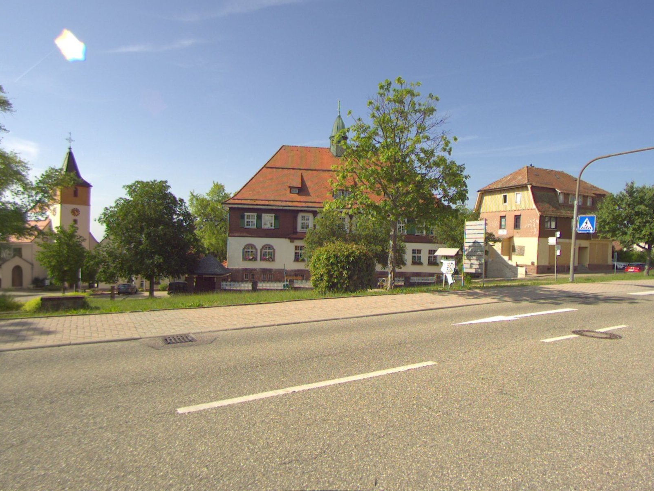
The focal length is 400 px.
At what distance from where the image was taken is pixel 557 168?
58.9 meters

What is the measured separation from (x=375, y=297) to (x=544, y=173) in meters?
53.5

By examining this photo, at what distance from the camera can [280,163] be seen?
52.4 metres

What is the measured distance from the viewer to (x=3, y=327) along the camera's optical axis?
6.79m

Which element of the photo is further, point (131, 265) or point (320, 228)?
point (320, 228)

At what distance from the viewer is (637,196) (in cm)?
2537

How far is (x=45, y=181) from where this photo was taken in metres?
31.6

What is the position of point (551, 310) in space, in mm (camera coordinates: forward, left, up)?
(10041, -5584, -1554)

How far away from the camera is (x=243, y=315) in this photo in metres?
8.56

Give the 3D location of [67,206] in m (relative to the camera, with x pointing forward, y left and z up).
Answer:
(73.94, 47.71, 6.82)

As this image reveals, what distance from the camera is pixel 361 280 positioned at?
52.7 feet

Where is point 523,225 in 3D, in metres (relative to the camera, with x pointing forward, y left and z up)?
(51.71, -25.24, 2.45)

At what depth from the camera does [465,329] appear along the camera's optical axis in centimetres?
755

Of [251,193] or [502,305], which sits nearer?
[502,305]

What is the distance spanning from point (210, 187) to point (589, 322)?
6450 centimetres

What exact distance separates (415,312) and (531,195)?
156 ft

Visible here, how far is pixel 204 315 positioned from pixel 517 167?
57.1m

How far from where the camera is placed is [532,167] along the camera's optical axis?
185 feet

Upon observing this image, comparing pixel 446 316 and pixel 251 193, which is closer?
pixel 446 316

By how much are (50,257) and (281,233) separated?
2675 centimetres

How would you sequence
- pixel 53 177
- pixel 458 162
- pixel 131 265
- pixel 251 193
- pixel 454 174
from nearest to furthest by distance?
pixel 454 174, pixel 458 162, pixel 53 177, pixel 131 265, pixel 251 193

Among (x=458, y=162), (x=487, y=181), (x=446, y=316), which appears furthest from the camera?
(x=487, y=181)

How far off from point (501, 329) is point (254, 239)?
139ft
